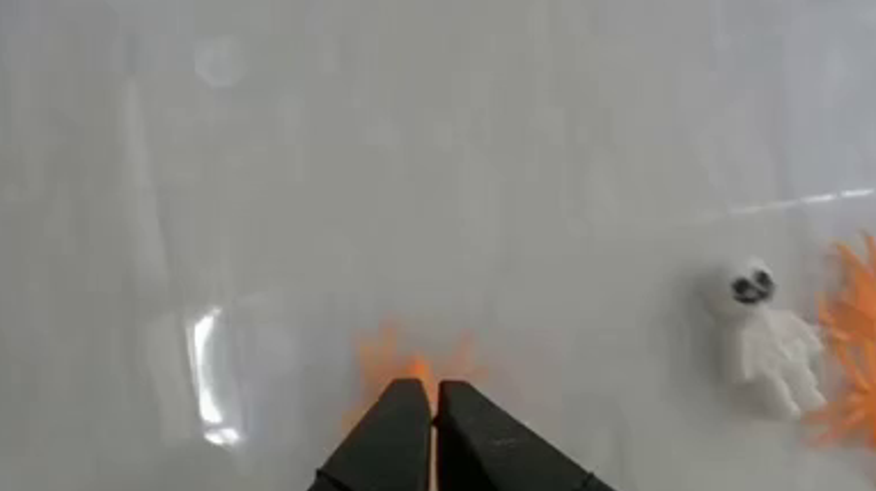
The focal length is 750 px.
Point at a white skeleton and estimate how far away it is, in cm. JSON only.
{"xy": [773, 345], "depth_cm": 15.2}
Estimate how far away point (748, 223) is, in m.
0.17
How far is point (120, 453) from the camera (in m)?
0.15
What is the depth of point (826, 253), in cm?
16.6
